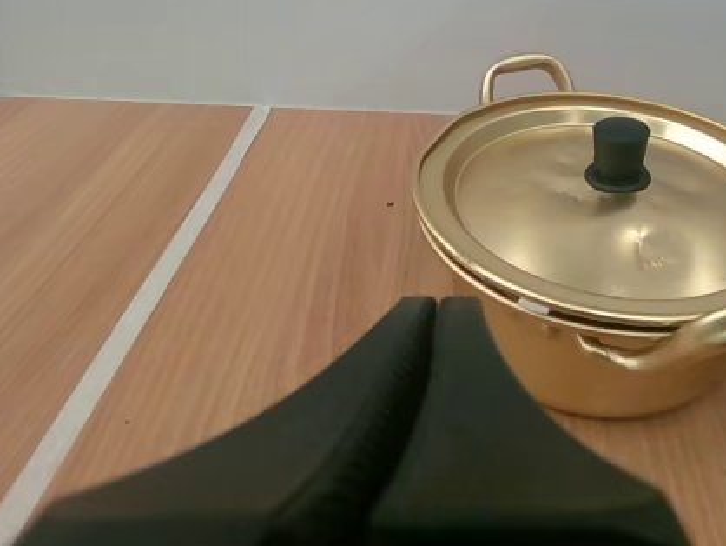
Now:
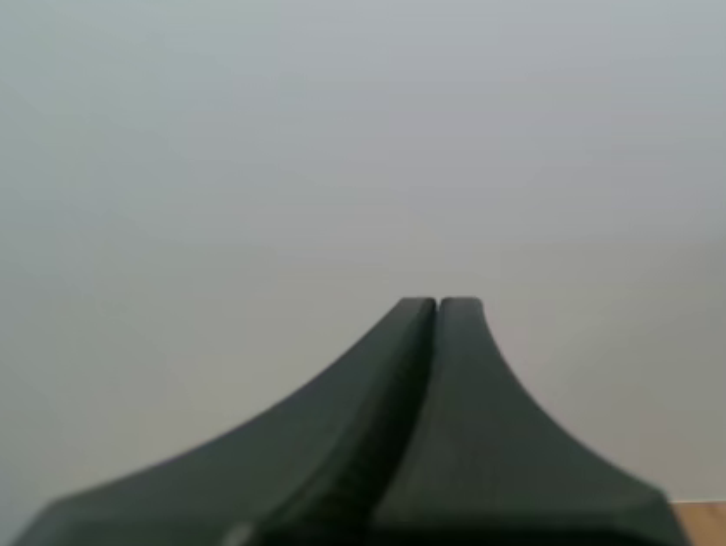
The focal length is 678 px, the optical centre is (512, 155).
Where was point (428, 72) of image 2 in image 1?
out of view
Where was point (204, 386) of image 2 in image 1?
out of view
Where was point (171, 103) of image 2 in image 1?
out of view
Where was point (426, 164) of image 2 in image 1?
out of view
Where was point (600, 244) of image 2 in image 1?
out of view
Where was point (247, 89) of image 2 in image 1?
out of view
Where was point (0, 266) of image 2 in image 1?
out of view
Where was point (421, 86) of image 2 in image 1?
out of view
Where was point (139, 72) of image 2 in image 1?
out of view
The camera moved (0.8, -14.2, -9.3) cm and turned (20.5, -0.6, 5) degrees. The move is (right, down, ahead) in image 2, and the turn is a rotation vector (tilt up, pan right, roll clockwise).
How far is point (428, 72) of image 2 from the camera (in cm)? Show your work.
In image 1: out of view, so can't triangulate
Depth ≈ 49.9 cm
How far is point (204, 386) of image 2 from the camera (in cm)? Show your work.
In image 1: out of view, so can't triangulate
Depth ≈ 53.9 cm
